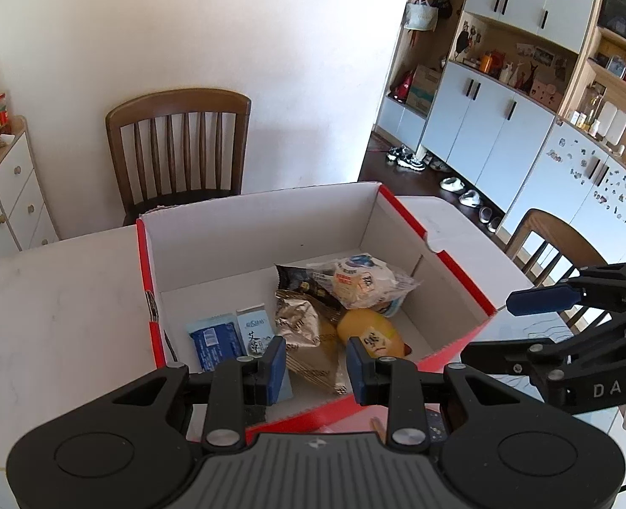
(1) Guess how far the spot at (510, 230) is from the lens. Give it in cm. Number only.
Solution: 194.8
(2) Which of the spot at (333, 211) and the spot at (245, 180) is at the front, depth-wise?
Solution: spot at (333, 211)
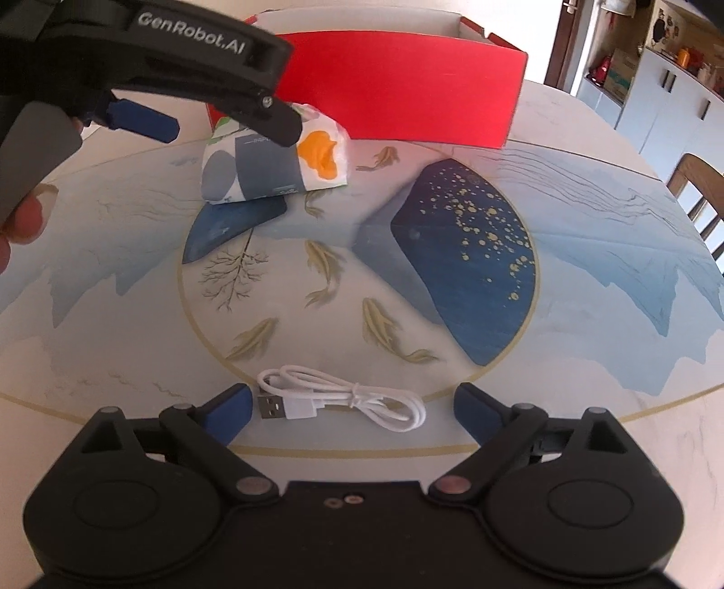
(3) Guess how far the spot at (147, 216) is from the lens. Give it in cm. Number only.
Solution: 23.7
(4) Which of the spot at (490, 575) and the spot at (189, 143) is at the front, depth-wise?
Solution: spot at (490, 575)
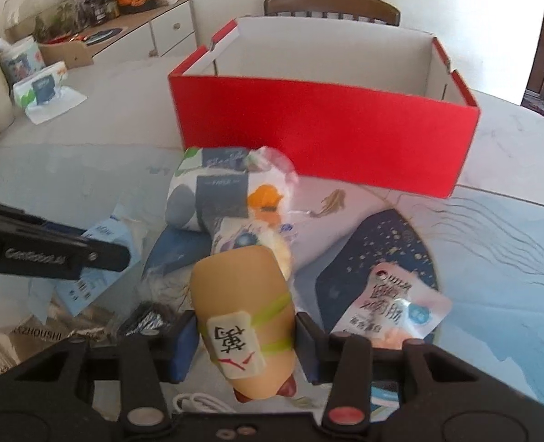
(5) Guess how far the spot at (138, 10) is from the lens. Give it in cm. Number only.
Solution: 93.3
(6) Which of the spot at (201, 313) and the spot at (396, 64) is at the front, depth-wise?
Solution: spot at (201, 313)
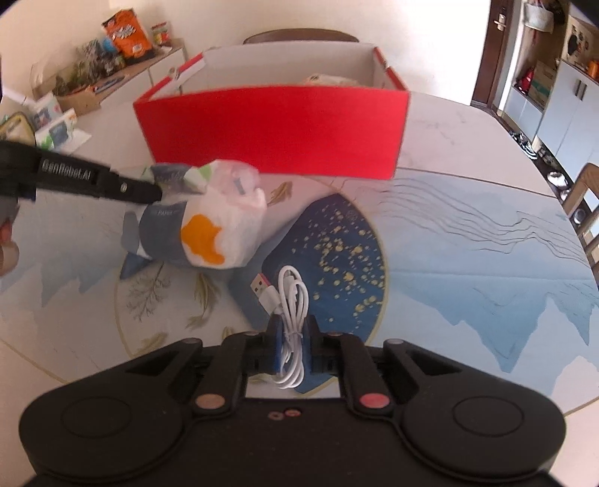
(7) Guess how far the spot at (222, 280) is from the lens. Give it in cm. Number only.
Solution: 23.0
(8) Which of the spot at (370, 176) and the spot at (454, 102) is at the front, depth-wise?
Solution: spot at (370, 176)
